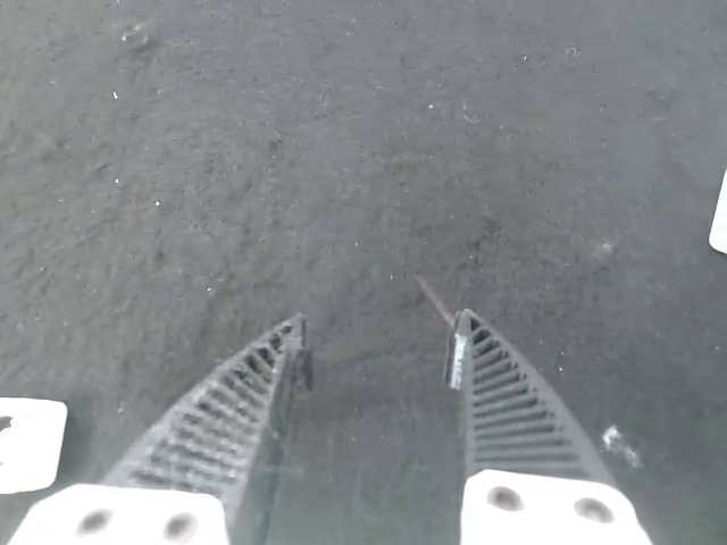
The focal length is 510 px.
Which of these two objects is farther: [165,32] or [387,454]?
[165,32]

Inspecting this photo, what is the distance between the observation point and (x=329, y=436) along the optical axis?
0.17m

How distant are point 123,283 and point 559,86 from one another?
191 mm

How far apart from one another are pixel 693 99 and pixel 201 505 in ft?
0.73

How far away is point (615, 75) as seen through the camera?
0.21 m

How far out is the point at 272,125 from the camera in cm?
22.0

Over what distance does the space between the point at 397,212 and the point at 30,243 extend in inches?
5.94

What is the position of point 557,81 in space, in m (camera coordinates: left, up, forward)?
(-0.081, 0.075, 0.211)

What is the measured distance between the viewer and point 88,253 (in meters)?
0.21

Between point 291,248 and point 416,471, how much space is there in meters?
0.09

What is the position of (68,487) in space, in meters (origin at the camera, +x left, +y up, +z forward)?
(0.100, -0.077, 0.179)

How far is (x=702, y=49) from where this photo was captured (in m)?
0.21

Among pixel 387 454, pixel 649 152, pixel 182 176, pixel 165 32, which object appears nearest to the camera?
pixel 387 454

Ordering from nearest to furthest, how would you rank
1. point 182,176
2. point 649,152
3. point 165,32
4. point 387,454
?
point 387,454, point 649,152, point 182,176, point 165,32

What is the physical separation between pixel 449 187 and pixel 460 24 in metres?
0.08

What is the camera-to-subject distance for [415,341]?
0.18m

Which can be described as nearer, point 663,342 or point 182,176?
point 663,342

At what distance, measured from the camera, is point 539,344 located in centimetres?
17.7

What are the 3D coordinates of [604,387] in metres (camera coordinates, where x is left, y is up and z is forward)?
(-0.081, -0.040, 0.170)

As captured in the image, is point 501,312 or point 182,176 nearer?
point 501,312

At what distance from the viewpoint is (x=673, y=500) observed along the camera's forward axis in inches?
6.19

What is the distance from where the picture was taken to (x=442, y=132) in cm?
20.9

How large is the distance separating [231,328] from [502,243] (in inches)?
4.15
